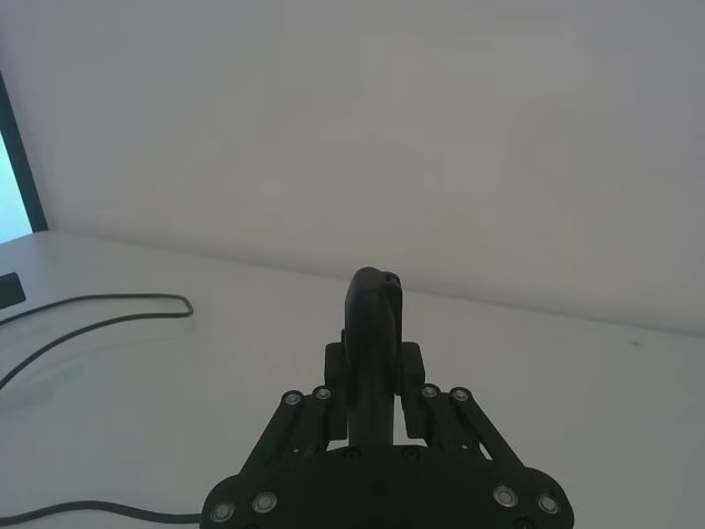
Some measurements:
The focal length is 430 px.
farther from viewpoint point (15,378) vs point (593,449) = point (15,378)
point (102,453) z distance from camera = 31.4 cm
d(point (314,76), point (102,453)) = 43.8 cm
3D distance between point (470,230) and point (193,463) = 39.0 cm
depth to point (314,76) = 51.6 cm
